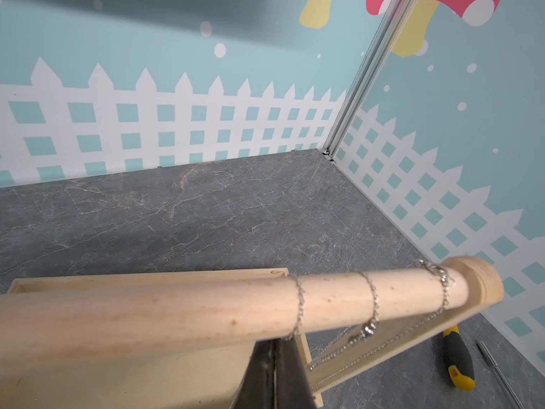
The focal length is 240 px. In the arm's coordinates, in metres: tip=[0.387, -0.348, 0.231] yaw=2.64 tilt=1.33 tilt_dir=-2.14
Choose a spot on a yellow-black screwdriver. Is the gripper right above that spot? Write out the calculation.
Yellow-black screwdriver: pixel (457, 364)
Where the gripper would land: (271, 340)
Gap right in the picture ≈ 0.330 m
Gap up in the picture ≈ 0.077 m, after correcting for the viewing angle (in raw pixels, the point is below the landing spot)
Picture right, in the arm's axes = (cos(yaw), sin(yaw)) = (cos(2.64), sin(2.64)) = (-0.877, 0.481)
Picture up, in the arm's axes = (-sin(yaw), cos(yaw)) = (-0.481, -0.877)
Move = gap right × picture right + gap up × picture up = 0.330 × (-0.877, 0.481) + 0.077 × (-0.481, -0.877) = (-0.326, 0.091) m
New position = tip + move = (0.387, -0.348) + (-0.326, 0.091) = (0.061, -0.257) m
Length of the move = √((-0.326)² + 0.091²) = 0.338 m
Lined up (within 0.02 m)? 0.338 ≥ 0.02, so no
